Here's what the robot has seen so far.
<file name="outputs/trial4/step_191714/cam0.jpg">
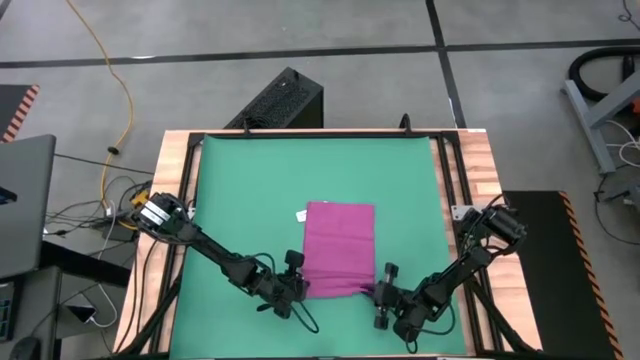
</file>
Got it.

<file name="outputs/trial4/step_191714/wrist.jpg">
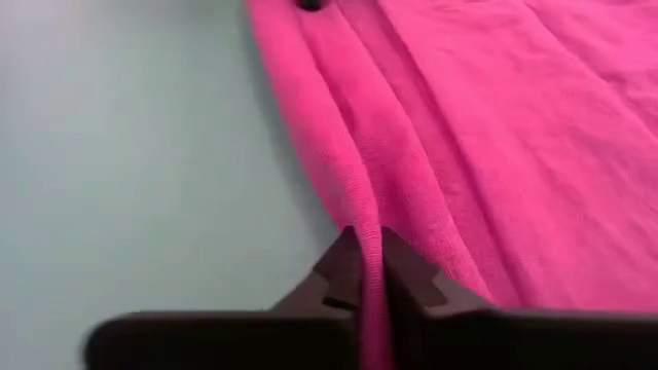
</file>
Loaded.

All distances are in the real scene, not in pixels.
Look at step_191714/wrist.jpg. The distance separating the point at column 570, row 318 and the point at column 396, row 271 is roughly 4.0 cm.
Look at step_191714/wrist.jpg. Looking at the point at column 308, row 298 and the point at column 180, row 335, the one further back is the point at column 308, row 298.
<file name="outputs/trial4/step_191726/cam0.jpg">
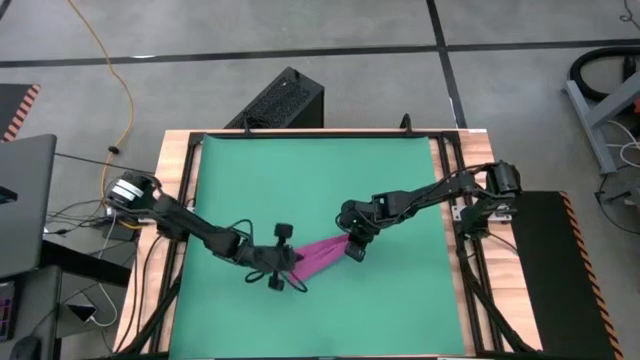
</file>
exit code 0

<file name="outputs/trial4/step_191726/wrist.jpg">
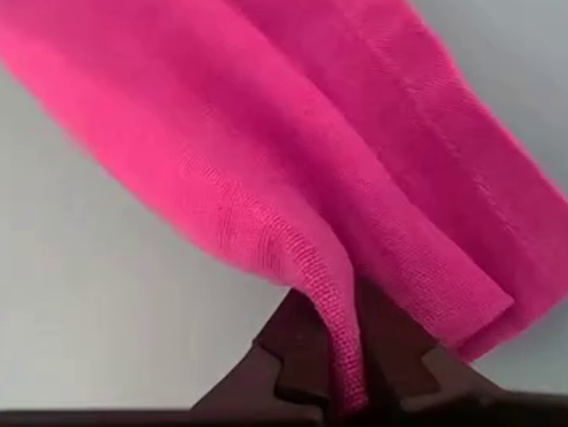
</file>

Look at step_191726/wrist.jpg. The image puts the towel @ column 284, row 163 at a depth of 12.5 cm.
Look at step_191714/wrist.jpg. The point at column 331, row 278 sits 7.0 cm from the camera.
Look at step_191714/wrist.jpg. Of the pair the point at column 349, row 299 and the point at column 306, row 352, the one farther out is the point at column 349, row 299.
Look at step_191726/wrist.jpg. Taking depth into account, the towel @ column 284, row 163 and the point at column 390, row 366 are 6.7 cm apart.
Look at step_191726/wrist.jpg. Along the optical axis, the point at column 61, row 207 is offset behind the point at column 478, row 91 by 6.6 cm.
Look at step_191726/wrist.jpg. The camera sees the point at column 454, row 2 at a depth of 12.6 cm.
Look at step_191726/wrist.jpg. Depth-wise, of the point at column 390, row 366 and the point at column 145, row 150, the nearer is the point at column 390, row 366.
